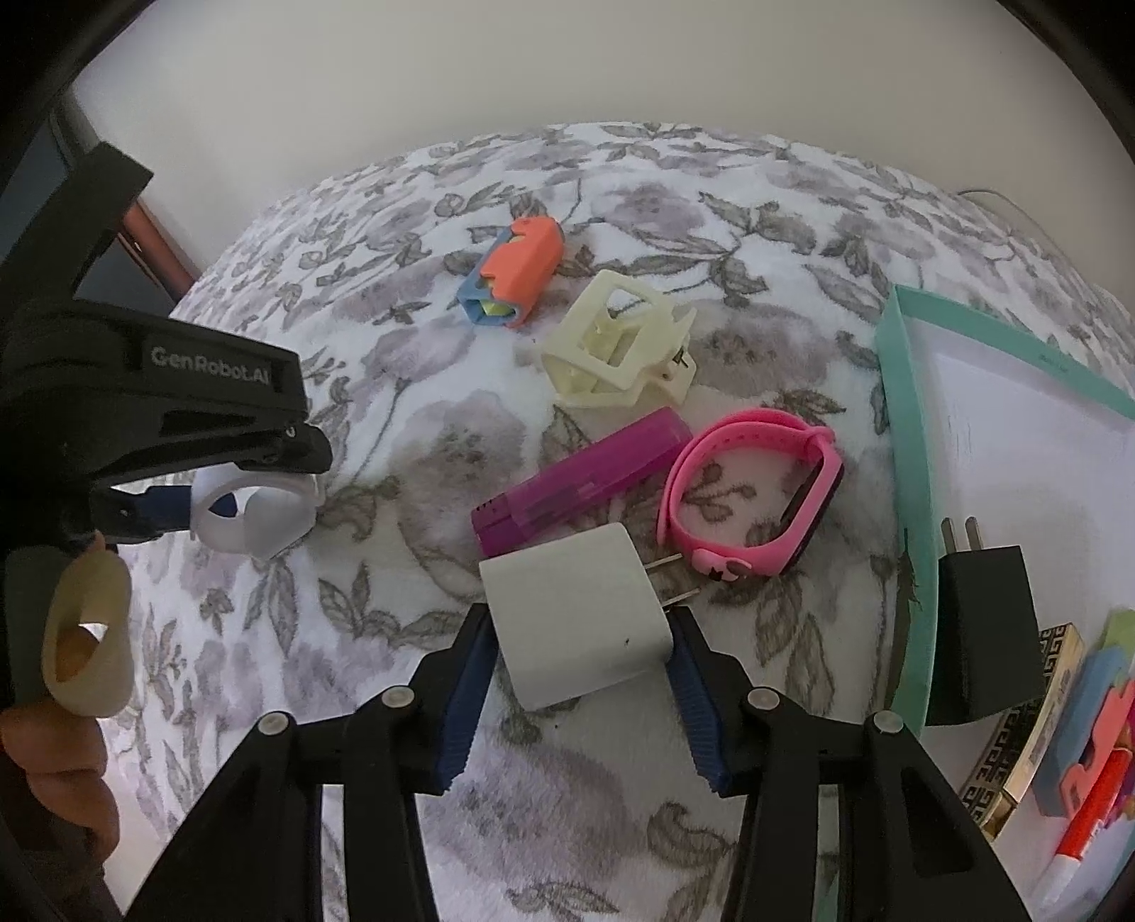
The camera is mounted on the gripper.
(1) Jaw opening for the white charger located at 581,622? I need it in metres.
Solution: In reality, the white charger located at 581,622 is 0.041 m wide.
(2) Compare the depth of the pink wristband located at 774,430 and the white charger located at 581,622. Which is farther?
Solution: Out of the pink wristband located at 774,430 and the white charger located at 581,622, the one further from the camera is the pink wristband.
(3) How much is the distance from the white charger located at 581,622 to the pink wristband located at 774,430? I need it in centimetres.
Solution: Straight-line distance, the white charger located at 581,622 to the pink wristband located at 774,430: 9.0 cm.
